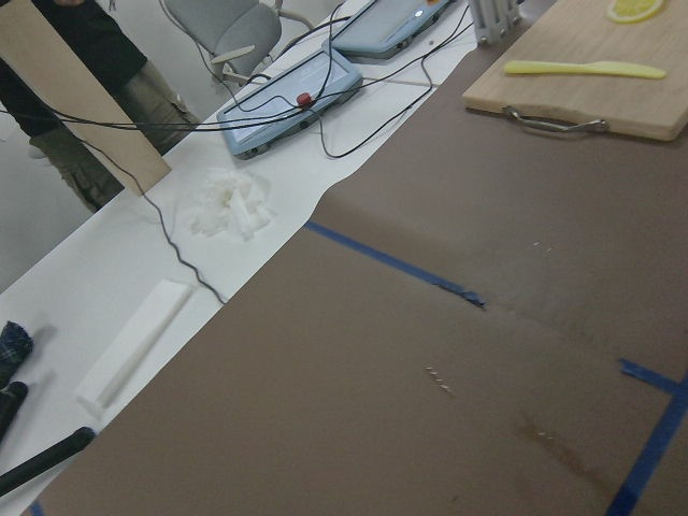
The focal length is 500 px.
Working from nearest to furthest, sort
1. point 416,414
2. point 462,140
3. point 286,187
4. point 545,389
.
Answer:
point 545,389
point 416,414
point 462,140
point 286,187

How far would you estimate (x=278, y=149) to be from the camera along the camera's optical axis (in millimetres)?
947

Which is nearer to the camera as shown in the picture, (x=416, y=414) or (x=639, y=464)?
(x=639, y=464)

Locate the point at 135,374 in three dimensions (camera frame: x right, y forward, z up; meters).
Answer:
(-0.292, 0.699, -0.159)

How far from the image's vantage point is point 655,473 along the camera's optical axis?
0.972 feet

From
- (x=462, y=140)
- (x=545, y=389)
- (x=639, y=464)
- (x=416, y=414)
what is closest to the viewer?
(x=639, y=464)

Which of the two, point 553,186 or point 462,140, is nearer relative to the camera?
point 553,186

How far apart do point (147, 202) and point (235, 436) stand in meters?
0.72

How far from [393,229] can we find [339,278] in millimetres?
78

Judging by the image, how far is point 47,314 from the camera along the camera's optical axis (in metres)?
0.90

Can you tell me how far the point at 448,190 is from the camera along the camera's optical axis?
0.53 metres

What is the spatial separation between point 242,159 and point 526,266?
0.68 m

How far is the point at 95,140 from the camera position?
37.82 inches

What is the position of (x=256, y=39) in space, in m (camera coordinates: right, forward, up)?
(-0.353, 2.002, 0.888)

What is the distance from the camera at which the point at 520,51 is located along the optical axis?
2.006 ft

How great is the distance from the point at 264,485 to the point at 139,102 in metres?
1.21

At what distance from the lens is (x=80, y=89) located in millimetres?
922

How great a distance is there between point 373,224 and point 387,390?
0.656 feet

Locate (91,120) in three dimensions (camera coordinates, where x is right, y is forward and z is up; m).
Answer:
(-0.480, 0.947, 0.266)

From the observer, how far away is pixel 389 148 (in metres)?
0.62

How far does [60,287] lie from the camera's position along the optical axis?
0.95 meters

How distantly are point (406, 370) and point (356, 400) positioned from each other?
1.90 inches

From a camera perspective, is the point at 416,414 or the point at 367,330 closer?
the point at 416,414
